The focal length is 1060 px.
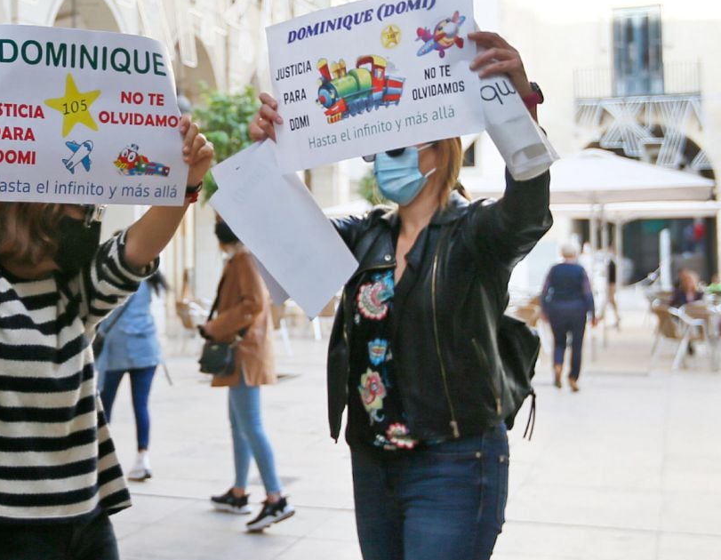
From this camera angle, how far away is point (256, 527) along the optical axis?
241 inches

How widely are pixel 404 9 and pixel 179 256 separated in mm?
21728

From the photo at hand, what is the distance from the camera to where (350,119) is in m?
2.74

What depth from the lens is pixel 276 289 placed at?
2966 millimetres

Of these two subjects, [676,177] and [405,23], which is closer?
[405,23]

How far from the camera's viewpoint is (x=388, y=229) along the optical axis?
2.96 metres

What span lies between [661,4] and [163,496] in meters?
31.9

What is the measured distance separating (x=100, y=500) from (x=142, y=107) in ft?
3.27

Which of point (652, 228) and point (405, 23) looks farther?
point (652, 228)

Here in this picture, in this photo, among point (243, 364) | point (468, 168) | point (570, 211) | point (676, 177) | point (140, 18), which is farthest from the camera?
point (468, 168)

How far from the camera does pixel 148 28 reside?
920cm

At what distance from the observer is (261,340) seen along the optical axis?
657 cm

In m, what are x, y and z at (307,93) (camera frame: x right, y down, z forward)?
(-0.14, -0.49, 2.80)

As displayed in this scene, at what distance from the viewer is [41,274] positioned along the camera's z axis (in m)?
2.54

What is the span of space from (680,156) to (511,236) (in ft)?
116

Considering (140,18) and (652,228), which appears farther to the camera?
(652,228)

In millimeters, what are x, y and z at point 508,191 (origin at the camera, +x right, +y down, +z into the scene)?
(359, -214, 2596)

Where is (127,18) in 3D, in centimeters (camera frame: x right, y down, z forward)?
(-215, -242, 978)

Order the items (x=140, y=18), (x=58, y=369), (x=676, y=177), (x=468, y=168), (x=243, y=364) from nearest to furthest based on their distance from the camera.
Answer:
(x=58, y=369) → (x=243, y=364) → (x=140, y=18) → (x=676, y=177) → (x=468, y=168)

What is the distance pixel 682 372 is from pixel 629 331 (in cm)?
843

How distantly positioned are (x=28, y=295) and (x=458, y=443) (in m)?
1.12

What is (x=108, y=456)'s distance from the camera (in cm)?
266

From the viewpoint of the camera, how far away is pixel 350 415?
2.85m
